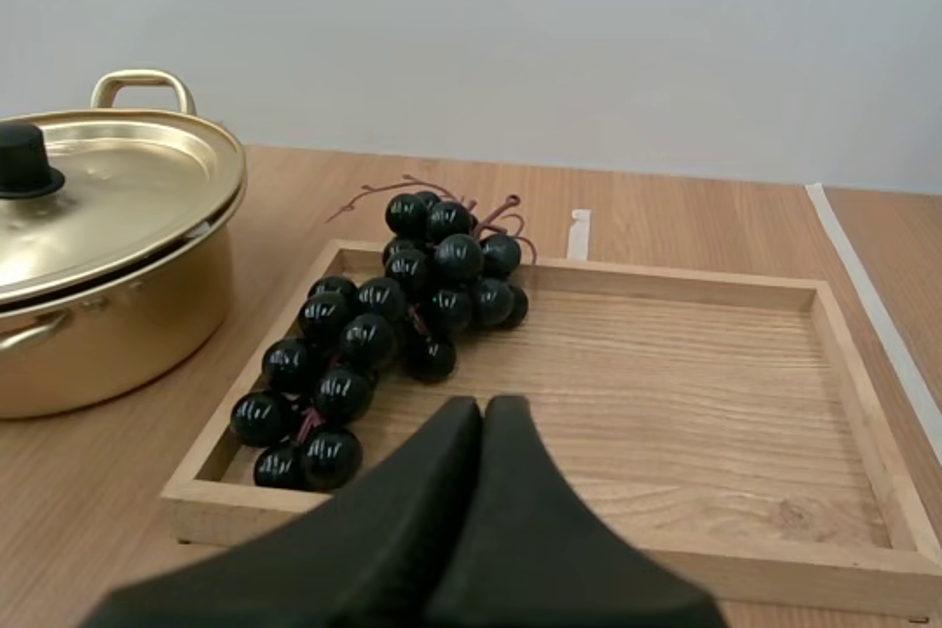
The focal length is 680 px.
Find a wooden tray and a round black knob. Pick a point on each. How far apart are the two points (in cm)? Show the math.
Wooden tray: at (707, 407), depth ≈ 29.0 cm
Round black knob: at (28, 177), depth ≈ 27.5 cm
Difference in the image plane ≈ 29.8 cm
Depth difference = 29.0 - 27.5 = 1.5 cm
Distance = sqrt(difference in the image plane^2 + depth difference^2) = sqrt(29.8^2 + 1.5^2) = 29.8 cm
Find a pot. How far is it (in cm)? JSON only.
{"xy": [117, 197], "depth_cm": 28.6}
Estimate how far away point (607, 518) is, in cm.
24.3
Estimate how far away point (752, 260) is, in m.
0.399
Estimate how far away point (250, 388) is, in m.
0.266
